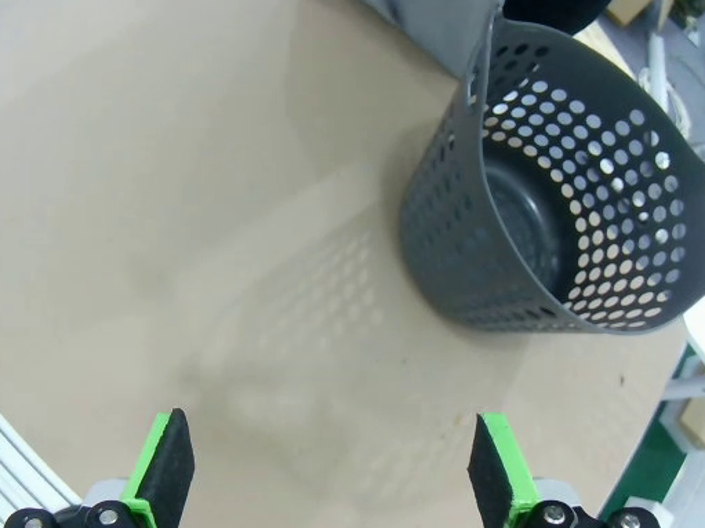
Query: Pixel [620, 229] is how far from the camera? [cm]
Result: 43.3 centimeters
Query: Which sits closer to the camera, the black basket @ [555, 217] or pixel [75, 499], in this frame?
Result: pixel [75, 499]
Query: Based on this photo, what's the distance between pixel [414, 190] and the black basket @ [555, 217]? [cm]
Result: 18.4 centimeters
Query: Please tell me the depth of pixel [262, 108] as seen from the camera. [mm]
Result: 485 millimeters
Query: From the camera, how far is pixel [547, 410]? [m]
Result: 0.486 meters
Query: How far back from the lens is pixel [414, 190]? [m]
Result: 0.428 meters
